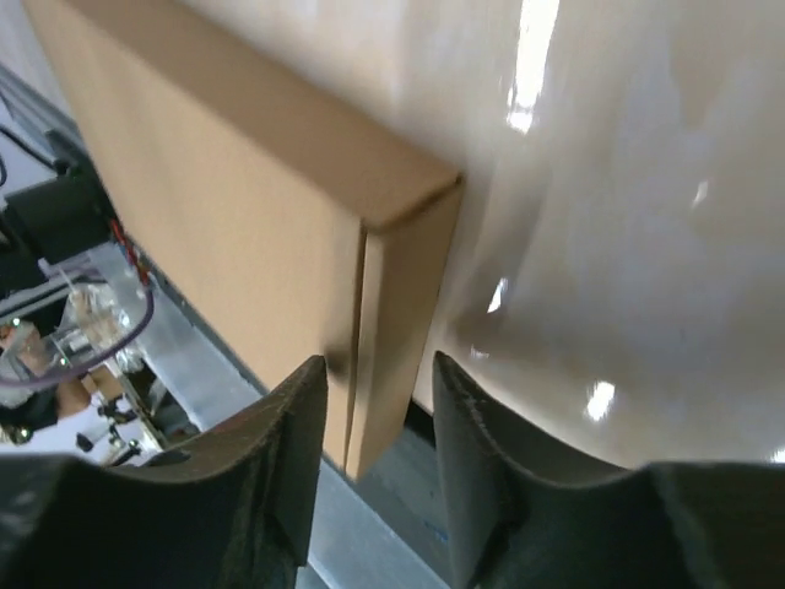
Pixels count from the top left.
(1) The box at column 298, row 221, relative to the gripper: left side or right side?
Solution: left
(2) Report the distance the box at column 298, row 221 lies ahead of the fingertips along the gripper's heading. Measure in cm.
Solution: approximately 1.1 cm
